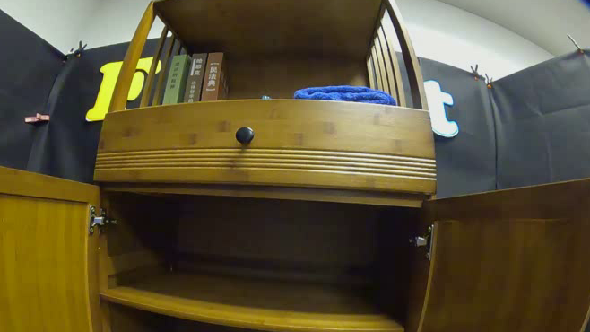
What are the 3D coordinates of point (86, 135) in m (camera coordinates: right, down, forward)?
(-0.724, -0.159, 0.828)

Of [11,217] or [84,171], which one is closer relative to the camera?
[11,217]

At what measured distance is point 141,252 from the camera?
0.52 m

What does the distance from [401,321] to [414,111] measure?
0.38 m

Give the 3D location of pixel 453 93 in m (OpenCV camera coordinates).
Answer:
(0.682, -0.379, 1.081)

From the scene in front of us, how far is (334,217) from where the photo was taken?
2.516 ft

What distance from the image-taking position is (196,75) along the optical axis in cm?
69.0

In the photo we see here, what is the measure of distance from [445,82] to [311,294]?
1.11 m

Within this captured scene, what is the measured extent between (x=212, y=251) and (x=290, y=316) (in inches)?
15.25

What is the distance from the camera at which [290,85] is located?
2.815ft

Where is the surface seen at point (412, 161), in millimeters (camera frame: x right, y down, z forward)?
(170, -12, 396)

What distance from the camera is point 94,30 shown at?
40.14 inches

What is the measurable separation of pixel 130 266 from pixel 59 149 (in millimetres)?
689

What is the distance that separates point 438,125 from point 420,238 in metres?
0.79

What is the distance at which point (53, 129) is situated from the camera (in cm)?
80.5

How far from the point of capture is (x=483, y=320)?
0.683 feet

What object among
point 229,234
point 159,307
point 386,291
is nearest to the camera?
point 159,307

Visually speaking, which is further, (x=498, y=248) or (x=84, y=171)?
(x=84, y=171)

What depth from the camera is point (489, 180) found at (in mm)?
990

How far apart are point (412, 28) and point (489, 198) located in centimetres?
129.9

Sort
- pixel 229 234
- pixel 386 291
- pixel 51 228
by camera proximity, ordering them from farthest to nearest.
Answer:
1. pixel 229 234
2. pixel 386 291
3. pixel 51 228

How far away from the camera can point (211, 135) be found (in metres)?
0.41

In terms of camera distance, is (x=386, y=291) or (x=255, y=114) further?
(x=386, y=291)
